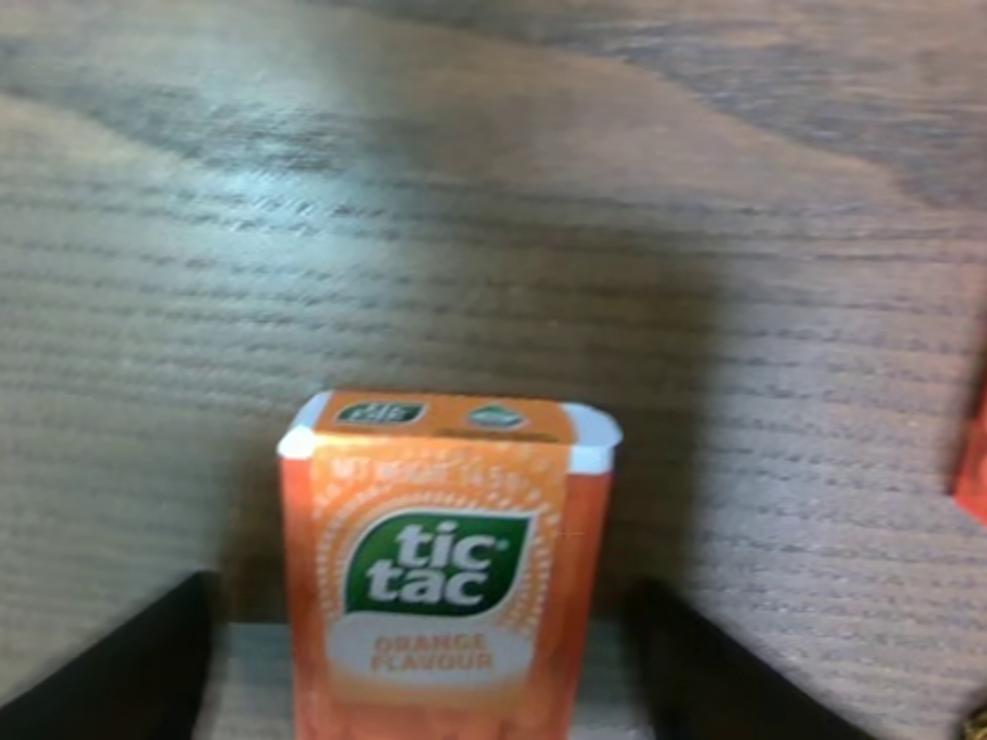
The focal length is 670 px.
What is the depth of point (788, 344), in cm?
8.5
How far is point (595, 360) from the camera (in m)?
0.087
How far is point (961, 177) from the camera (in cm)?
7.8
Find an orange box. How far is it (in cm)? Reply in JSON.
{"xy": [447, 486], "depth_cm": 7.2}
